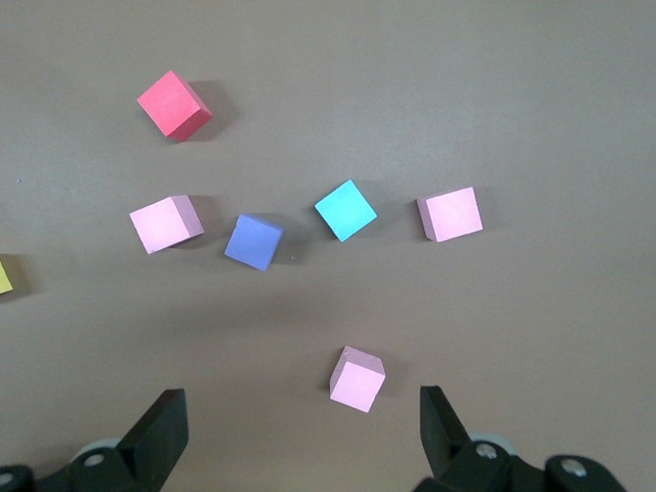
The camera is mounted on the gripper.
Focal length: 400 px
find the forward offset of the loose pink block near (359, 379) from the fingertips along the approach axis
Reply in plain English.
Looks like 0.370 metres.
Estimate the left/right move needed to align the gripper with the loose pink block near (359, 379). Reply in plain English.
Estimate: 0.055 metres to the right.
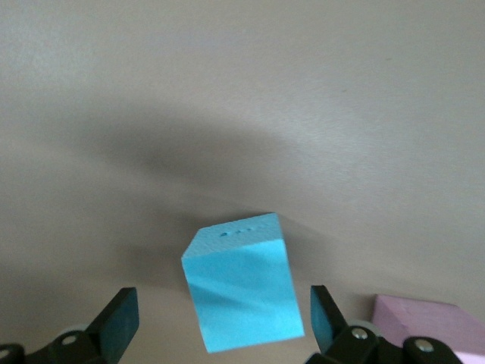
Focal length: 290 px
find the forward offset of the loose pink block near (424, 325) from the fingertips along the approach axis
Reply in plain English.
Looks like 0.020 metres.
Estimate the left/right move needed to align the gripper with the loose pink block near (424, 325). Reply in plain English.
Estimate: 0.129 metres to the right.
